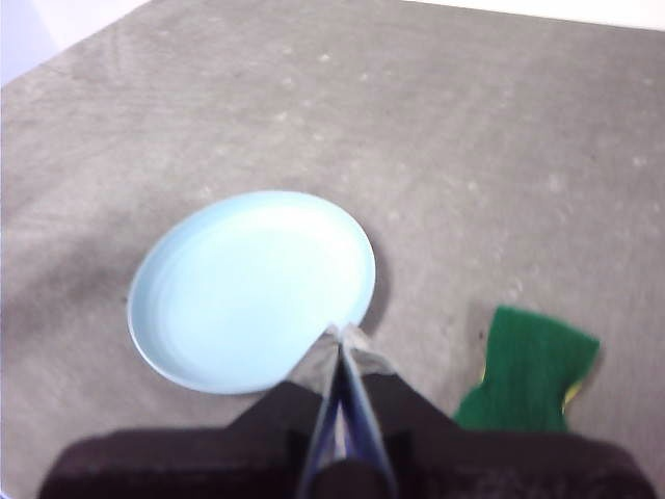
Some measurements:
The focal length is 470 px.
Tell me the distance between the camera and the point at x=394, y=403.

3.5 inches

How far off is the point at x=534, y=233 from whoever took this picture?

16.1 inches

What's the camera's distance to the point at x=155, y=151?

21.8 inches

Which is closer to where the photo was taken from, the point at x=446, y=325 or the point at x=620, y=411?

the point at x=620, y=411

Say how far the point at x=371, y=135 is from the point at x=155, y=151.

10.0 inches

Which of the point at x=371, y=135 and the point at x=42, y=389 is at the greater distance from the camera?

the point at x=371, y=135

